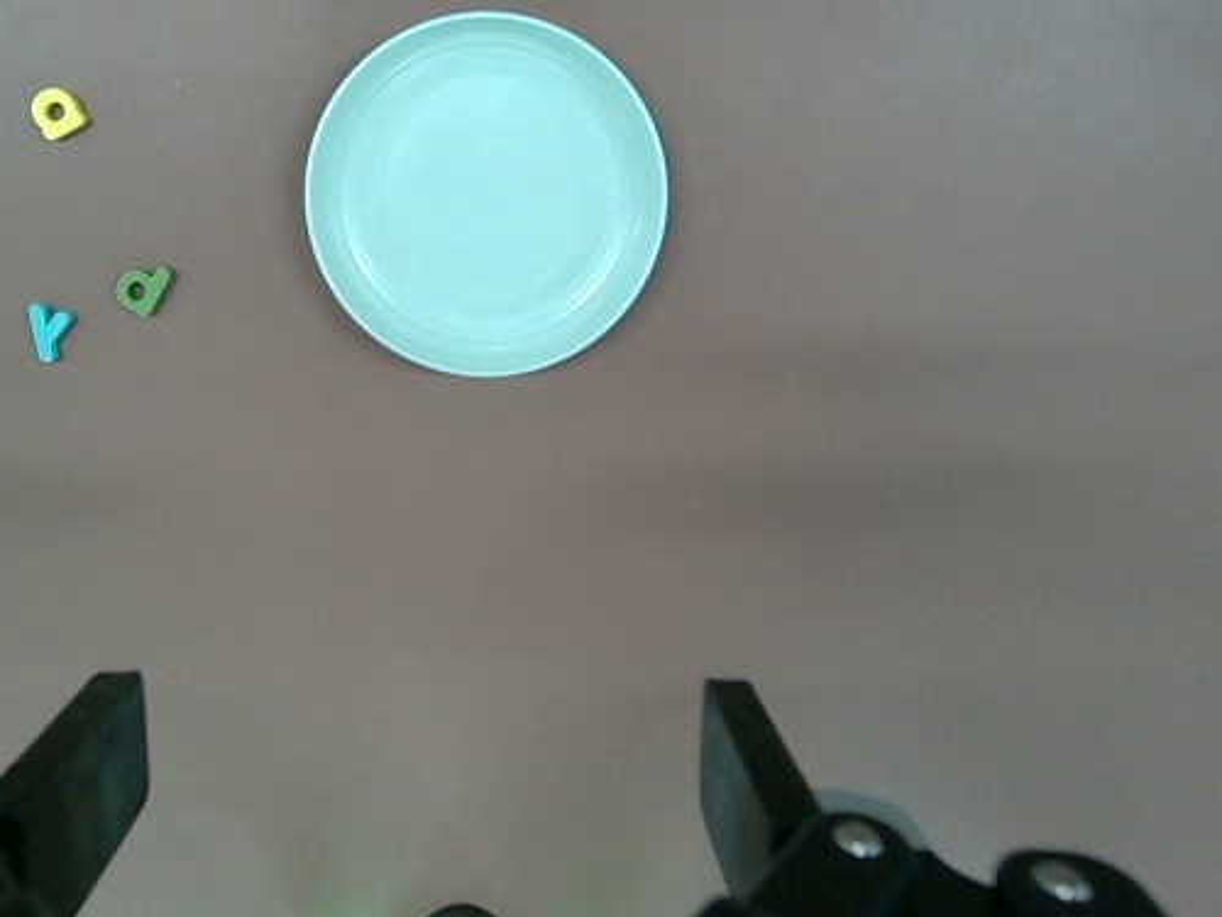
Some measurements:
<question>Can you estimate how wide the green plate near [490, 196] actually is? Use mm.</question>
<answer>200</answer>
